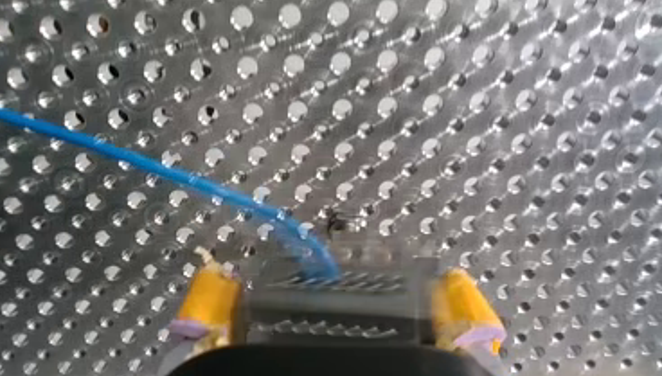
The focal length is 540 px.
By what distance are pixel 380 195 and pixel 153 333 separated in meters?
0.145

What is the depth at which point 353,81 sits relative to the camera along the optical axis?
9.35 inches

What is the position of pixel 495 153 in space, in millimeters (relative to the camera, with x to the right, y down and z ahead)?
(75, -16, 250)

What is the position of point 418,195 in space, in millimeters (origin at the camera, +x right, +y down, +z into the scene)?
(42, 3, 258)

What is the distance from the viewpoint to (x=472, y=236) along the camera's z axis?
0.266 metres

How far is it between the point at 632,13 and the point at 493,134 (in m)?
0.071

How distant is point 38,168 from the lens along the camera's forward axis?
25.5 cm

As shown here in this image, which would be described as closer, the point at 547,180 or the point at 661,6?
the point at 661,6

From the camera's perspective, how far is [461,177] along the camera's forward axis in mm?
255

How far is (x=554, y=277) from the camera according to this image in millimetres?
275

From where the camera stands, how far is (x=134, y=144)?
0.817 feet

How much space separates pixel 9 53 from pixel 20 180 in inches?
2.35

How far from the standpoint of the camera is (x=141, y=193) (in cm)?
25.8

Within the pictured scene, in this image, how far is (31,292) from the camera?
28.0 centimetres

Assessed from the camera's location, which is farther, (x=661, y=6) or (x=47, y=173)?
(x=47, y=173)

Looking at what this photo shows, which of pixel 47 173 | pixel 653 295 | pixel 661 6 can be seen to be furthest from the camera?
pixel 653 295

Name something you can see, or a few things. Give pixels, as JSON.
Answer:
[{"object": "blue cable", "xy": [121, 155]}]

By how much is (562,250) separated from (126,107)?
0.218 metres
